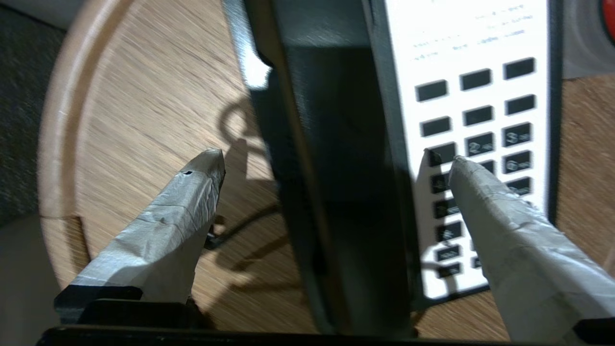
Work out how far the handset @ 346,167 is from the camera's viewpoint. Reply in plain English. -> The z-distance from the camera to the handset @ 346,167 is 119 millimetres.
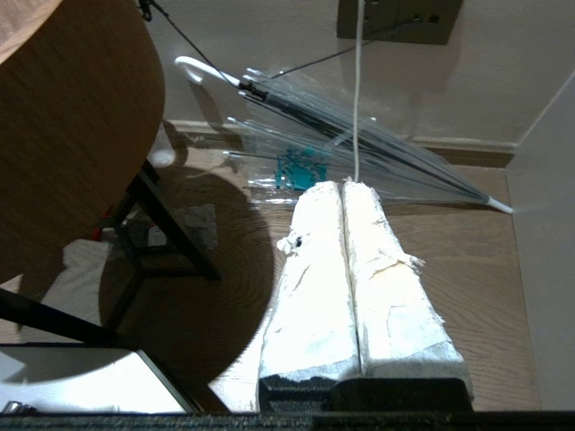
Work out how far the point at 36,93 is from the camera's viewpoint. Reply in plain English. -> The z-distance from the camera to the point at 36,93 is 249 millimetres.
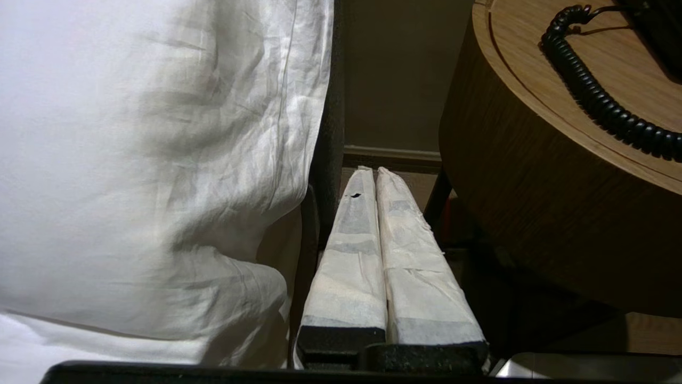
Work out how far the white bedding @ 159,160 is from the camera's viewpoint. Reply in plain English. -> The z-distance from the camera to the white bedding @ 159,160 is 180 millimetres.
